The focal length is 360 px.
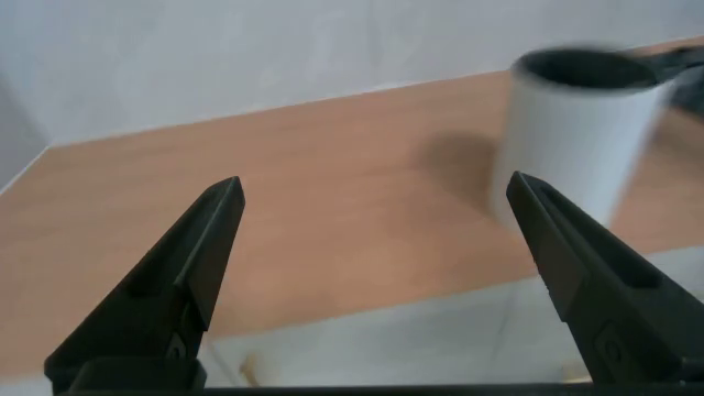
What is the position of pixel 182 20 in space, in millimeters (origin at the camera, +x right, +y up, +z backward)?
(-334, 359, -706)

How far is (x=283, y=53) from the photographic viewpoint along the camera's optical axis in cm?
77.3

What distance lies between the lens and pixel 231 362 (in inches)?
17.68

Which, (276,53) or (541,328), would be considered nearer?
(541,328)

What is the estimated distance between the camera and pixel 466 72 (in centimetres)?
84.8

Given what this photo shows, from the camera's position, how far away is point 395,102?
30.01 inches

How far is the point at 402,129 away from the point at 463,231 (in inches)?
11.07

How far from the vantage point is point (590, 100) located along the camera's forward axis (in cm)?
31.0

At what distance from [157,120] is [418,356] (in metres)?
0.76

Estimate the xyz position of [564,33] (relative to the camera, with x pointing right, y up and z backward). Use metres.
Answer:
(0.502, 0.394, -0.832)

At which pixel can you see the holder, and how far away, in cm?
(572, 131), 33.4 cm

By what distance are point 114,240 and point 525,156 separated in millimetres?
570

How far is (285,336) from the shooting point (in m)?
0.41

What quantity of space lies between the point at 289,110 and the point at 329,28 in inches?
7.52

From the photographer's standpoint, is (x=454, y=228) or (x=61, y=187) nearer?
(x=454, y=228)

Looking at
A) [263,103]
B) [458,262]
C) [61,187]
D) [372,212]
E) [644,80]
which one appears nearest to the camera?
[644,80]

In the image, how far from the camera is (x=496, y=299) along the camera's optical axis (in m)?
0.45

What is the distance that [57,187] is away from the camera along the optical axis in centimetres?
66.7
